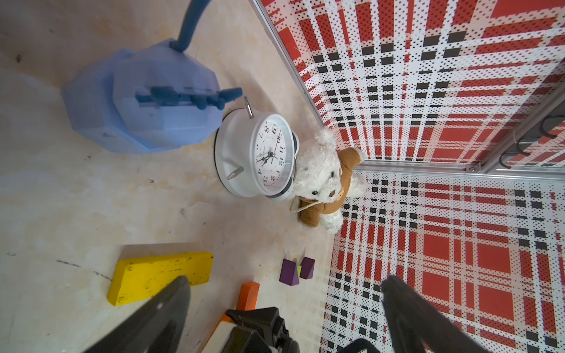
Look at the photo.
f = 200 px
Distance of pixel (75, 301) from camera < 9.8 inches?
yes
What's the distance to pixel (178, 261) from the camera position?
The depth is 7.5 inches.
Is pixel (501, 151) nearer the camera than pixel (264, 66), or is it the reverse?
Pixel (264, 66) is the nearer one.
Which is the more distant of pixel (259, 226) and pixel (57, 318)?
Pixel (259, 226) is farther.
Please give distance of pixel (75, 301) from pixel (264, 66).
Looks like 12.5 inches.
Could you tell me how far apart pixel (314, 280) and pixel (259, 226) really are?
roughly 14.2 inches
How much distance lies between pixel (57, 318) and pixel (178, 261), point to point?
Approximately 3.1 inches.
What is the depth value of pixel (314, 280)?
It's roughly 23.1 inches from the lens.
